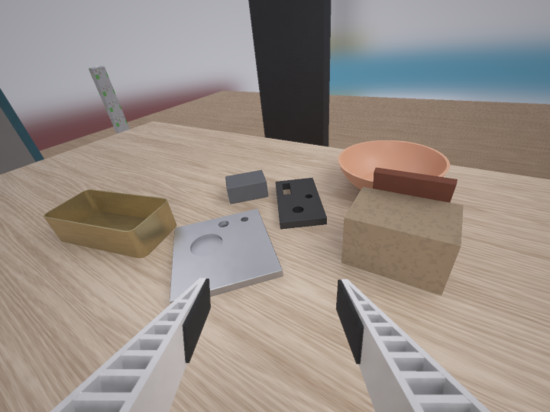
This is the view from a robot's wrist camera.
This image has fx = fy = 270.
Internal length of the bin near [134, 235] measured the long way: 12.5 cm
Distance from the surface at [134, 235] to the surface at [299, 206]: 17.2 cm
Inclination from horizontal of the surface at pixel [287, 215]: 0°
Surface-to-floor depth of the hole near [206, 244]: 0.4 cm
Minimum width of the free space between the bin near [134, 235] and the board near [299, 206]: 11.9 cm
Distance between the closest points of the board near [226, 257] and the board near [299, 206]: 1.6 cm
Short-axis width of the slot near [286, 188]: 1.0 cm
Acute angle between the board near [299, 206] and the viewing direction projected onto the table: 1°
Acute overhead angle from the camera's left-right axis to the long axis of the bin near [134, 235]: 19°
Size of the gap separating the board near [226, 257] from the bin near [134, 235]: 0.8 cm
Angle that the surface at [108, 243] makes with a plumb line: 0°
